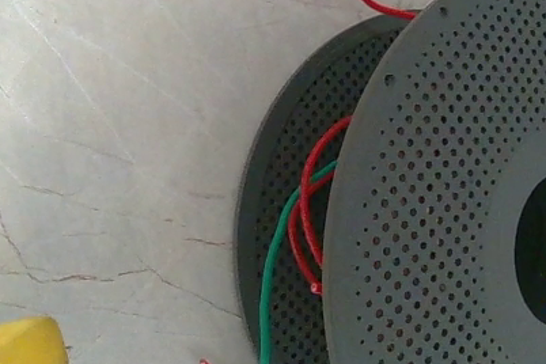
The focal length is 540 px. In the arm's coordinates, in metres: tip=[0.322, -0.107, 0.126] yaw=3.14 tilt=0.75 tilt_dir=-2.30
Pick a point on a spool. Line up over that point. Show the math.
Spool: at (497, 222)
Where the gripper would land: (164, 266)
Offset right in the picture ≈ 0.083 m
Offset up in the picture ≈ 0.015 m
Picture right, in the arm's axes = (cos(yaw), sin(yaw)) = (cos(3.14), sin(3.14)) = (-1.000, 0.002)
Picture up, in the arm's axes = (-sin(yaw), cos(yaw)) = (-0.002, -1.000)
Move = offset right * picture right + offset up * picture up = 0.083 * (-1.000, 0.002) + 0.015 * (-0.002, -1.000) = (-0.083, -0.015) m
Target = tip + move = (0.322, -0.107) + (-0.083, -0.015) = (0.239, -0.122) m
Distance to move = sqrt((-0.083)^2 + (-0.015)^2) = 0.084 m
Already lined up (within 0.02 m)? 0.084 >= 0.02, so no
